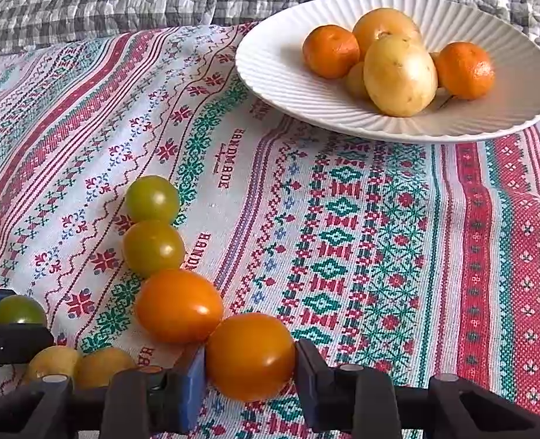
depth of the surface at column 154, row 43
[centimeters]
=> 36.7 centimeters
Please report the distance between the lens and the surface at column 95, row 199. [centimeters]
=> 24.6 centimeters
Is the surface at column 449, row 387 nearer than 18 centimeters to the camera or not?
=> yes
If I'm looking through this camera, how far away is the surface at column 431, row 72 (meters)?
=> 0.238 meters
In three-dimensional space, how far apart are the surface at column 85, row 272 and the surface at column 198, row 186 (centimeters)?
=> 8.0 centimeters
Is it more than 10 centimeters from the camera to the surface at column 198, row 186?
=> yes
